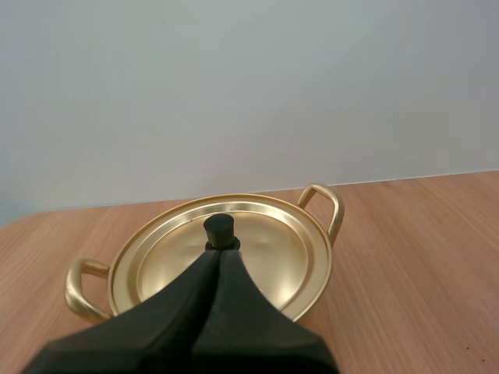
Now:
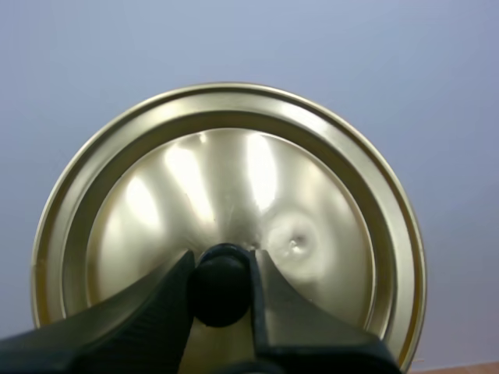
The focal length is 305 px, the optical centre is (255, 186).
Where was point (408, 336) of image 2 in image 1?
moved
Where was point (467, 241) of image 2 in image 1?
out of view
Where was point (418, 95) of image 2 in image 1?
out of view
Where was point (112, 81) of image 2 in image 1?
out of view
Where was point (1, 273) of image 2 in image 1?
out of view
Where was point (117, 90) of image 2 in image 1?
out of view
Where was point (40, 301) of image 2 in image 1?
moved
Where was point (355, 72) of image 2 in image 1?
out of view
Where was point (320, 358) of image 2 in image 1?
on the gripper
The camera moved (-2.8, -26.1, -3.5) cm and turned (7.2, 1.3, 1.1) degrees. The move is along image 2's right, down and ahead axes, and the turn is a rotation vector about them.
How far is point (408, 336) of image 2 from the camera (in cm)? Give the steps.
In image 1: it moved, so can't triangulate
Depth by eye ≈ 13.5 cm
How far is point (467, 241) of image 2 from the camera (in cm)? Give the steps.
In image 1: out of view, so can't triangulate
Depth by eye ≈ 39.4 cm
